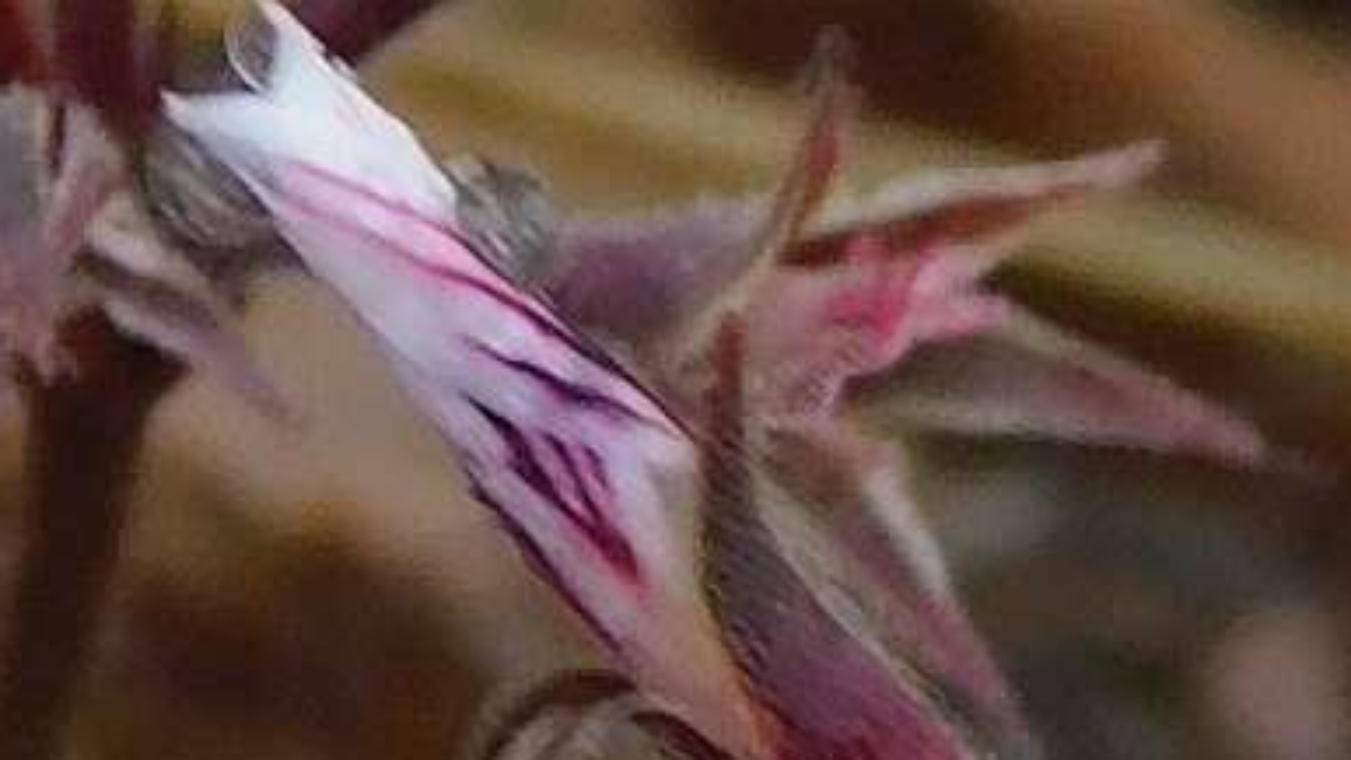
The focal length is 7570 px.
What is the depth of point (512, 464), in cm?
14.4
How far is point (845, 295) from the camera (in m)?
0.17
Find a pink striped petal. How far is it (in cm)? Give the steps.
Position in the image: (488, 369)
Edges: (243, 43), (757, 747)
Span in the image = √((757 - 243)² + (747 - 43)²) = 872 px
True span ≈ 1.6 cm
Distance from the camera = focal length × true span / span in the image = 7570 × 1.6 / 872 = 13.9 cm
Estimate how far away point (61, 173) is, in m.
0.16
